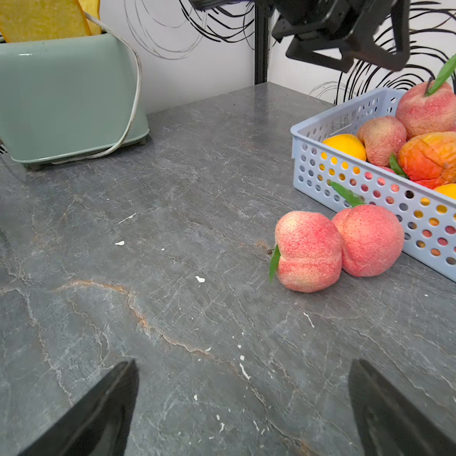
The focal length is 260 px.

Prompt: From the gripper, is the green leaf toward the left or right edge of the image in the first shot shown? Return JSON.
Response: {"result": "right"}

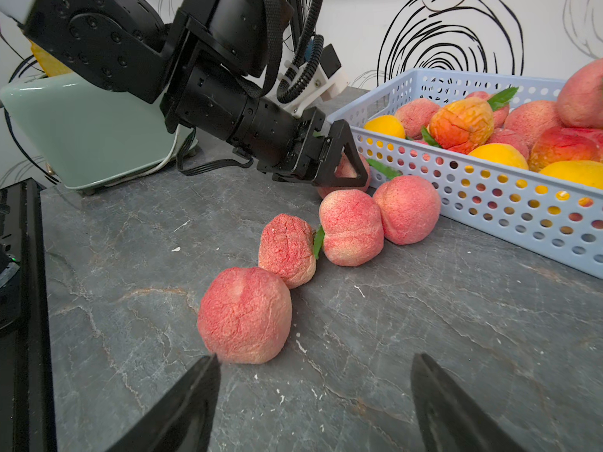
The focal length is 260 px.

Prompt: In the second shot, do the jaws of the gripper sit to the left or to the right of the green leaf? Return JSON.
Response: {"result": "left"}

